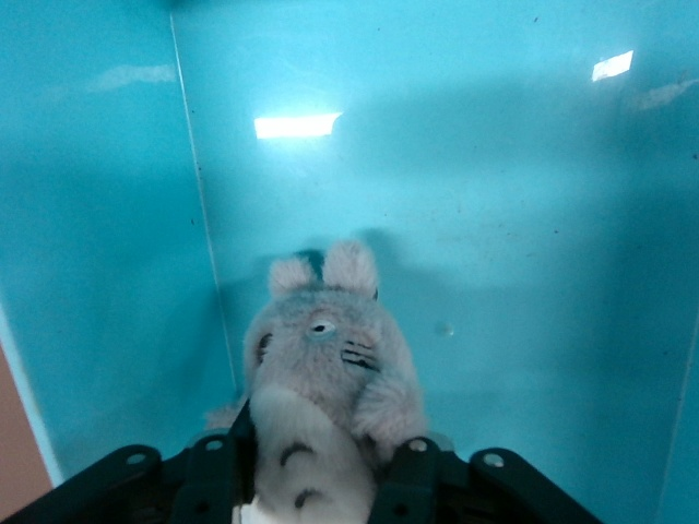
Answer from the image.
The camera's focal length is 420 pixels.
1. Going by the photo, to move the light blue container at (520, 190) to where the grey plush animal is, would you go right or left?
left
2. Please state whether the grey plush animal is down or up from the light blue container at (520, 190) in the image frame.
down
